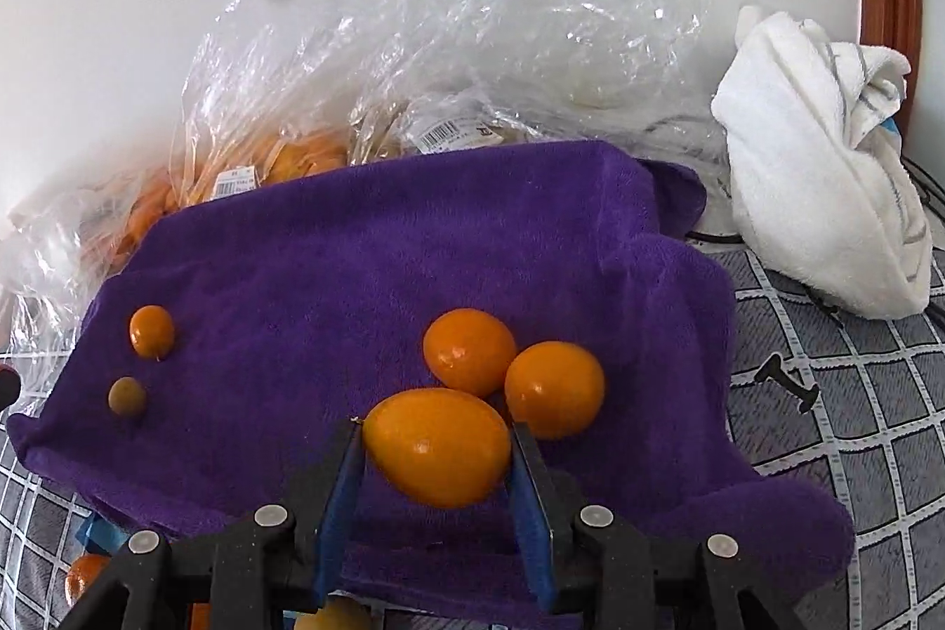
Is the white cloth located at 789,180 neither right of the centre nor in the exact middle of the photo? no
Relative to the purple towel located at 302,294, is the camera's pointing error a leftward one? no
